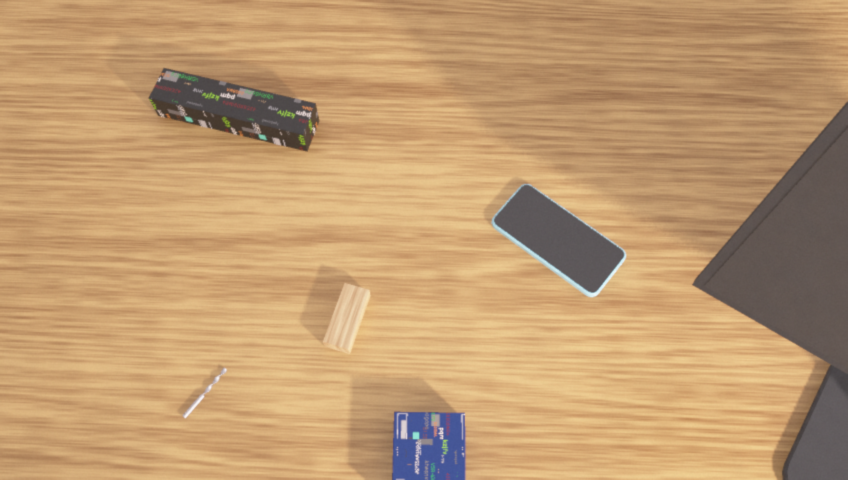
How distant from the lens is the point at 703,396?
80.4cm

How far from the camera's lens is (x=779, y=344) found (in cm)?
82.8

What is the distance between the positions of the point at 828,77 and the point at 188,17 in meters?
0.817

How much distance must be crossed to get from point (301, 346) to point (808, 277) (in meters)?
0.490

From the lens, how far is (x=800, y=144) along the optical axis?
932mm

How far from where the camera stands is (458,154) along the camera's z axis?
3.034 ft

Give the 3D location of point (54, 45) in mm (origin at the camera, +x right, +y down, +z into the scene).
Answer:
(-471, -248, 991)

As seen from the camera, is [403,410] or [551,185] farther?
[551,185]

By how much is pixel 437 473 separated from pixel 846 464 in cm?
40.4

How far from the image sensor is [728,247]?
25.11 inches

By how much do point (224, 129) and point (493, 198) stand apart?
332mm

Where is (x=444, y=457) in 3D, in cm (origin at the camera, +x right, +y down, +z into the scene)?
(2.0, 20.9, 74.9)

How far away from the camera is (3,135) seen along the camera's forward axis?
0.935 metres

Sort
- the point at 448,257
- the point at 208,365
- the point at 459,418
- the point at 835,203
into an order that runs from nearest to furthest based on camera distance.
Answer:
the point at 835,203
the point at 459,418
the point at 208,365
the point at 448,257

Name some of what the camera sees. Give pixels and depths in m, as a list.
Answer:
- phone (559, 239): 0.870 m
- block (346, 318): 0.820 m

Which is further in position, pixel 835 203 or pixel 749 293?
pixel 749 293

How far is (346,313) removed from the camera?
822 millimetres

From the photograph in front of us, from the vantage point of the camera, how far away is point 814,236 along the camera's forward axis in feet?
1.850
